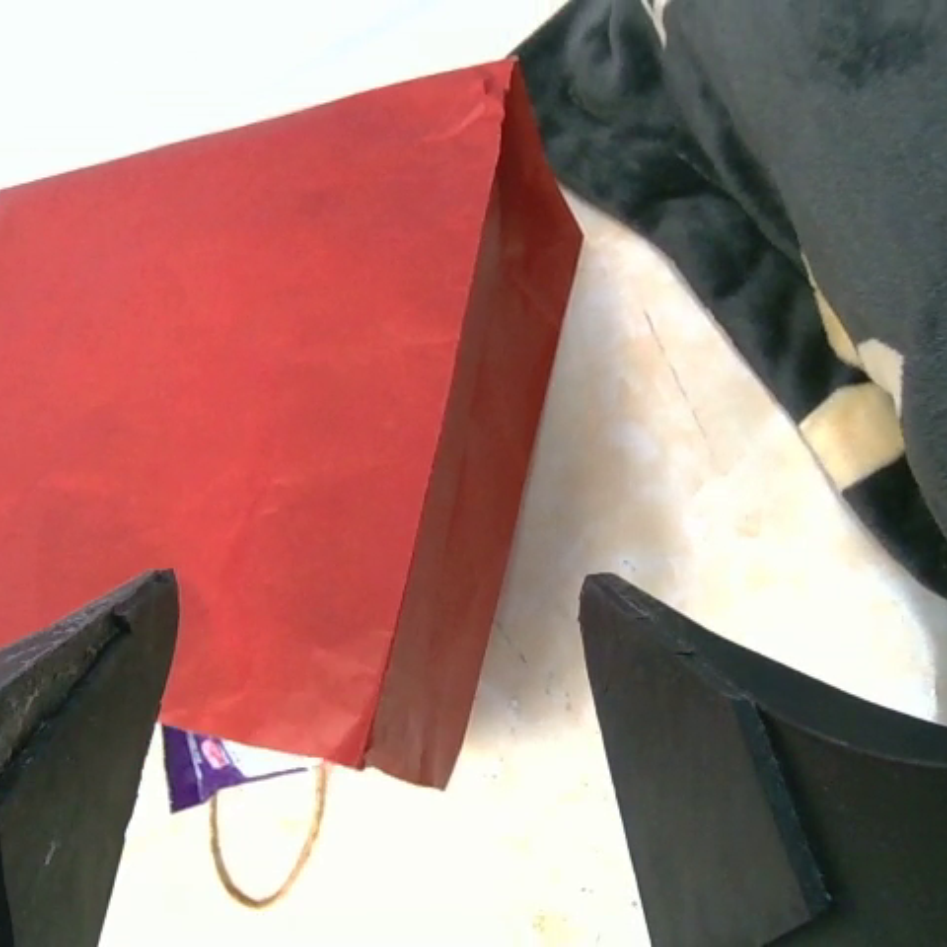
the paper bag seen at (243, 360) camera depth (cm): 29.5
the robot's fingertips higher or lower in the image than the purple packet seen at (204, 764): higher
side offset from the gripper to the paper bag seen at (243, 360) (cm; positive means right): -5.5
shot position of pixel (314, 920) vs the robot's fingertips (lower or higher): lower
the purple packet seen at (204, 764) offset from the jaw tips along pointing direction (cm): 6.7
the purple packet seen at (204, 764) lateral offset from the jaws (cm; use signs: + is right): -9.9
